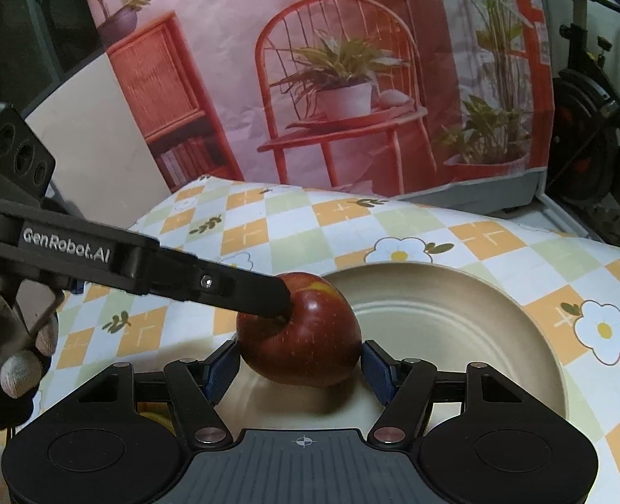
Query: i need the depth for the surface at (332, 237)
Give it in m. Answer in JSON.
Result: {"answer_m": 0.293}
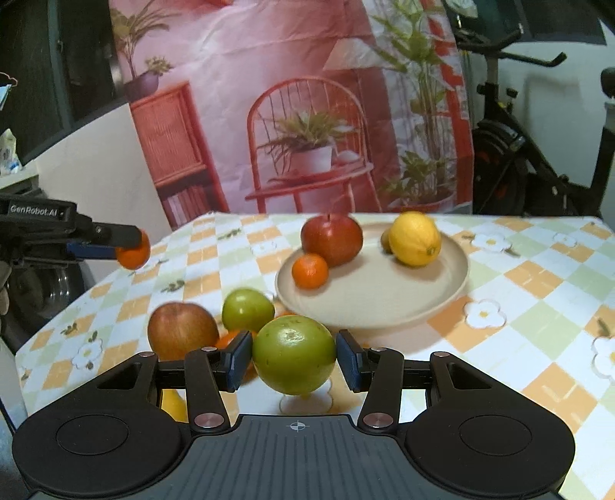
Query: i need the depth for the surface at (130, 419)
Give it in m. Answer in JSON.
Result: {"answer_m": 0.051}
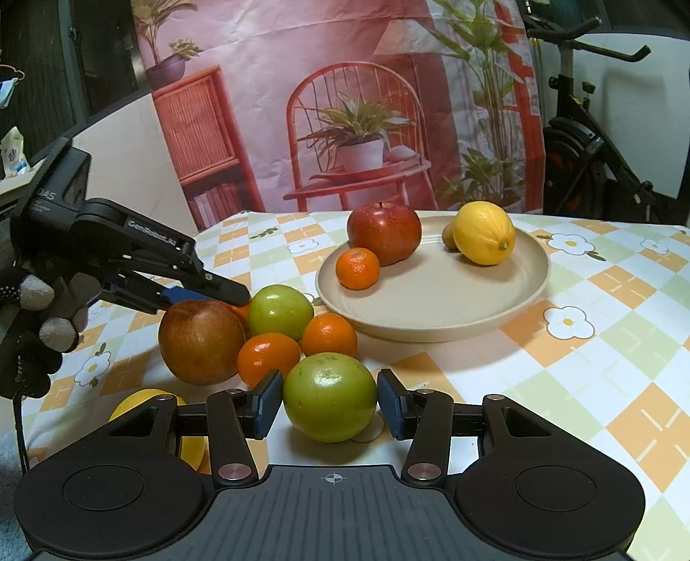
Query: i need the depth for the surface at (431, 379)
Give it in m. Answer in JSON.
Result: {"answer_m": 0.184}
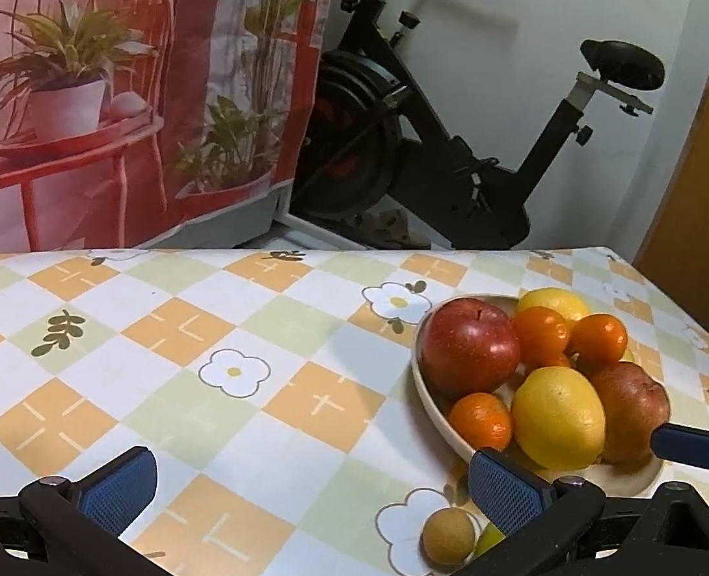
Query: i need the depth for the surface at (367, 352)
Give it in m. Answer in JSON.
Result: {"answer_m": 0.323}
